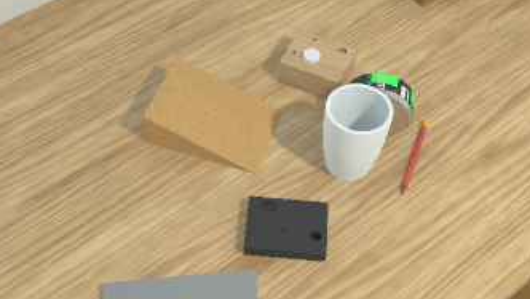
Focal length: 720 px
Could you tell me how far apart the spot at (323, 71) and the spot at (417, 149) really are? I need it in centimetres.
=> ~15.5 cm
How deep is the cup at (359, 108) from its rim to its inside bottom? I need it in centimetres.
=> ~9.4 cm
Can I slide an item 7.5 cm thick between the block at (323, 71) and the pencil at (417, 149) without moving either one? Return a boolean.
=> true
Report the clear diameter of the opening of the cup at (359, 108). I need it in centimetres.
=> ~6.6 cm
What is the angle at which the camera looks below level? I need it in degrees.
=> ~52 deg
